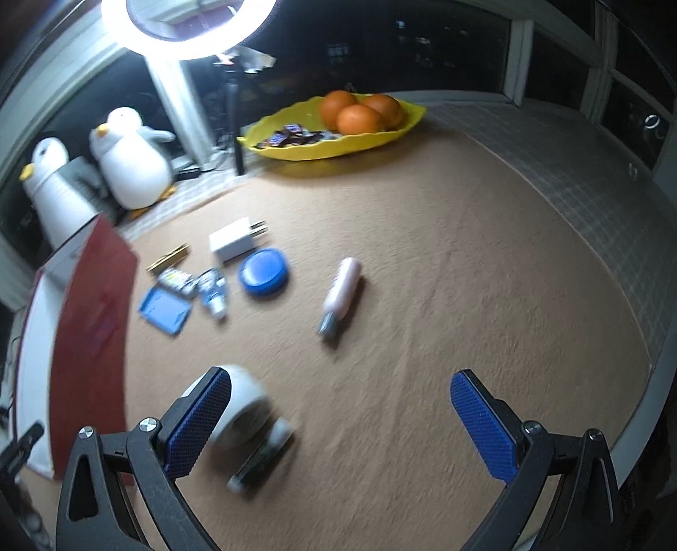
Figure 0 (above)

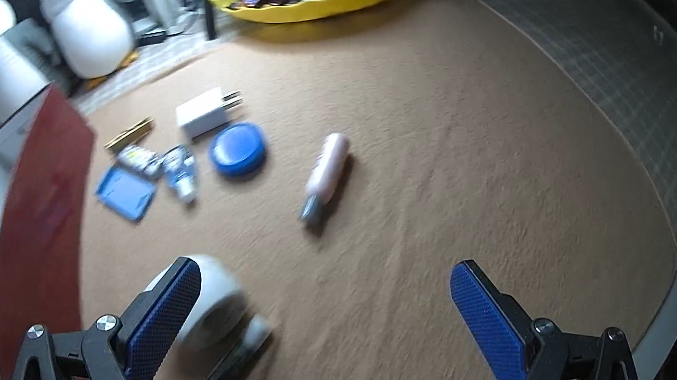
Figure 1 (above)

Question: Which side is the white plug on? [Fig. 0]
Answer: left

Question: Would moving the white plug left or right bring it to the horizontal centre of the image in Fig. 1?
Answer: right

